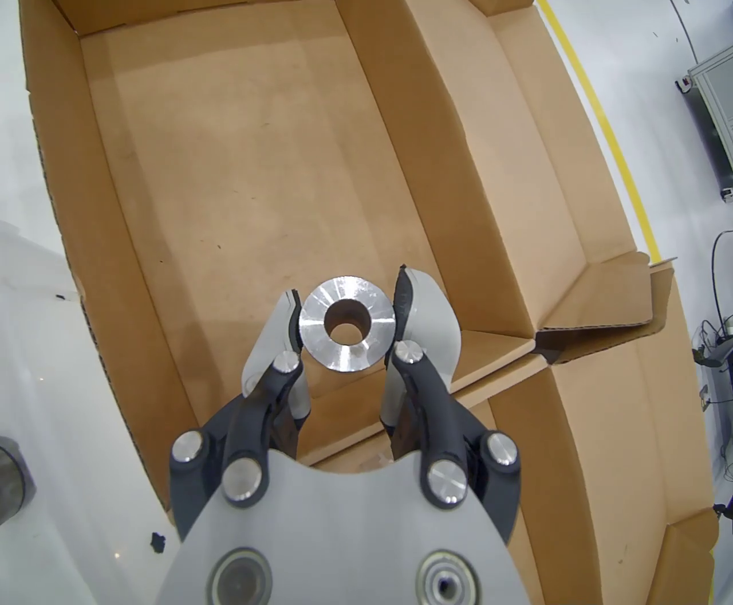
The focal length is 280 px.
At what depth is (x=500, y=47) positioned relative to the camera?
0.923ft

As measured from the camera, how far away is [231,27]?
19.8 centimetres

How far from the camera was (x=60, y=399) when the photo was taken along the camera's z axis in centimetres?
16.0

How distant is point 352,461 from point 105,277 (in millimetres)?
154

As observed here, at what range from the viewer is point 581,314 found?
0.169 metres

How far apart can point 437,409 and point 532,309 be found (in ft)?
0.419

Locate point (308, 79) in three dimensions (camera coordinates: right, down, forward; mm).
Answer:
(-36, -167, 209)

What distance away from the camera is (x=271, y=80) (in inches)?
7.96

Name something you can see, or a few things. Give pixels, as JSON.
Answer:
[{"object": "bright metal ring", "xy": [347, 357]}]

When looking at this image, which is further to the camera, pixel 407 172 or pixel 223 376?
pixel 407 172

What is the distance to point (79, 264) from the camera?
118 mm

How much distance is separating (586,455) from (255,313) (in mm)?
243

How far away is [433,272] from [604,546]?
0.773ft

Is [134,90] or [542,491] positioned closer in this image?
[134,90]

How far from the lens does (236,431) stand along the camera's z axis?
0.067 m

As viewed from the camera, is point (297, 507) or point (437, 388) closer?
point (297, 507)

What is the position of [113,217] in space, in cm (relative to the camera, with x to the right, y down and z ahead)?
(-14.7, -4.6, 16.1)

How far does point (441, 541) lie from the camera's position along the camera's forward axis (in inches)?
1.90
